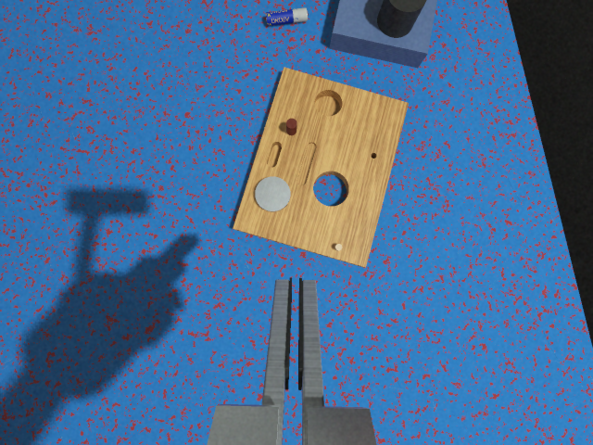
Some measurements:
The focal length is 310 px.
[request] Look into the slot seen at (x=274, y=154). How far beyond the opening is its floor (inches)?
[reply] 0.4 in
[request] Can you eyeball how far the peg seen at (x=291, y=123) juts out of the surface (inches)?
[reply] 0.8 in
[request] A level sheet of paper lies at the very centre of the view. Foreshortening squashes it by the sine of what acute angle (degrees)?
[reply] 83 deg
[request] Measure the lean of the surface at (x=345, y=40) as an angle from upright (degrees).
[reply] 1 deg
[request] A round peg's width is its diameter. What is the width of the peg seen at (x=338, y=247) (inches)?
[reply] 0.3 in
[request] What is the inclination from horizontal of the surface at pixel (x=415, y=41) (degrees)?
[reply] 0 deg
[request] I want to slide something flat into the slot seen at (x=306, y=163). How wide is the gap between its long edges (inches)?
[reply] 0.4 in
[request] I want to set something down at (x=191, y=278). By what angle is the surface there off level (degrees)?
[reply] 0 deg
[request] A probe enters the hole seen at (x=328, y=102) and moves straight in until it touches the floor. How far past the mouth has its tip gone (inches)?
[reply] 0.6 in
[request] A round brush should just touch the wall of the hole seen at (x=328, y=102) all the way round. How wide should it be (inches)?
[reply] 1.3 in
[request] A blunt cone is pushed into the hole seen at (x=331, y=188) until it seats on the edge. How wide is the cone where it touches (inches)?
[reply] 1.6 in
